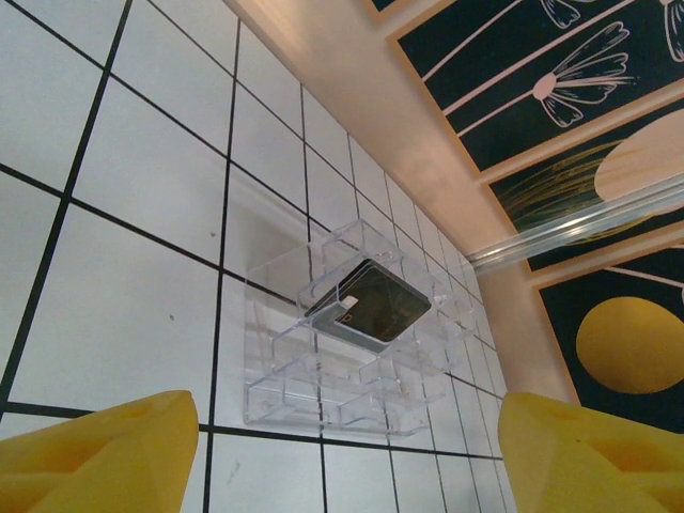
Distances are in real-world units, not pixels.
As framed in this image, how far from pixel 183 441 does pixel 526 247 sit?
3.085ft

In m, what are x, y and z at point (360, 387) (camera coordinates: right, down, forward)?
(0.018, 0.111, 0.365)

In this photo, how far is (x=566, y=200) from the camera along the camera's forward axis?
831 millimetres

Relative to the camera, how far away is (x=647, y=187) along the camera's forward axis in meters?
0.817

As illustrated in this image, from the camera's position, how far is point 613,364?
761mm

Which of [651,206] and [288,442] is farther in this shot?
[651,206]

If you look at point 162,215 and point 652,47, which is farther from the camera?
point 652,47

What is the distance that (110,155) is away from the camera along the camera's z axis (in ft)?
0.781

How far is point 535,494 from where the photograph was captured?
79 mm

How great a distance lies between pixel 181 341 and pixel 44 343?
0.226ft

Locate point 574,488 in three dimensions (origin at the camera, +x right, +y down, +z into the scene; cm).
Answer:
(3.7, 3.6, 6.6)

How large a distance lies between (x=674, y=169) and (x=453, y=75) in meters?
0.527

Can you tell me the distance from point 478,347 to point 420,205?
0.880 ft

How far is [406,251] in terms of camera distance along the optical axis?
606 millimetres

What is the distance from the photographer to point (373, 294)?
26.5 cm

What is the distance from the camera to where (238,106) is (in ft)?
1.216

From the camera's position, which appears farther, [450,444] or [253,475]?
[450,444]
